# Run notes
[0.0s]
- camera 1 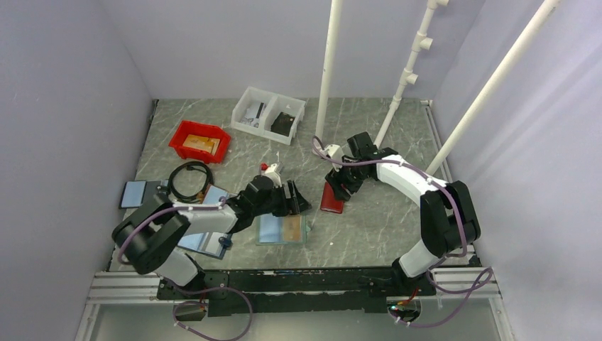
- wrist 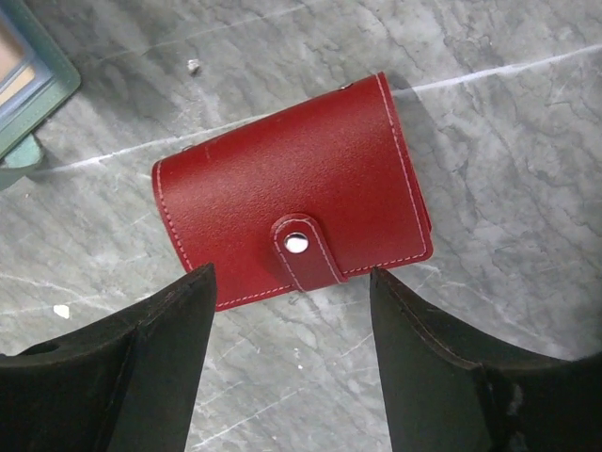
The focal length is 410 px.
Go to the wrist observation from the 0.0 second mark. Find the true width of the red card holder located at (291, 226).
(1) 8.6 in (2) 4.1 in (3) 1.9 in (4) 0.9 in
(2) 4.1 in
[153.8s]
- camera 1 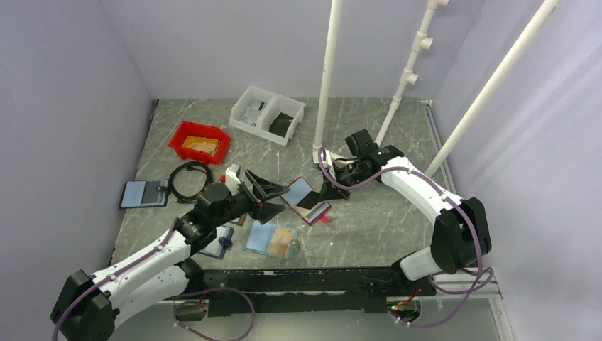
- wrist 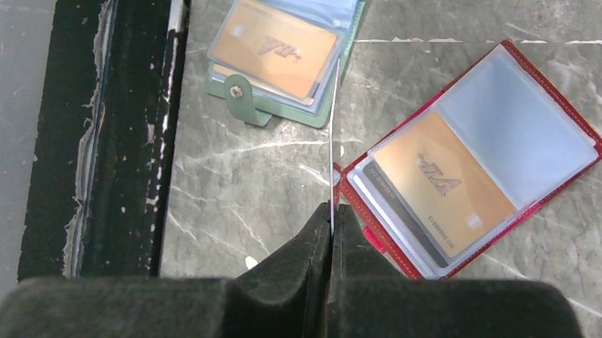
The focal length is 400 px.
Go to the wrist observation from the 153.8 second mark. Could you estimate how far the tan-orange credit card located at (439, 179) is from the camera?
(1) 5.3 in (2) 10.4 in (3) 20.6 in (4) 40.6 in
(2) 10.4 in
